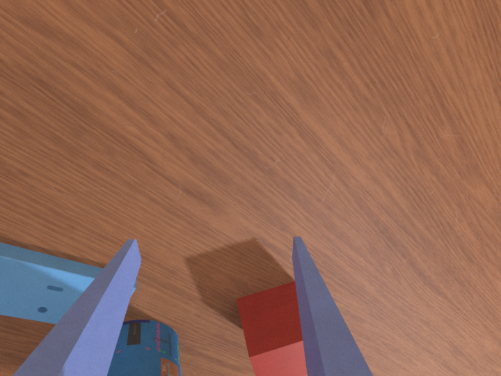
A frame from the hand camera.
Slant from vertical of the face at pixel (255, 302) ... 0 degrees
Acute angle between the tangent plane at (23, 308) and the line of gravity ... 90 degrees
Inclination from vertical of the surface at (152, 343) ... 2 degrees
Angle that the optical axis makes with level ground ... 55 degrees
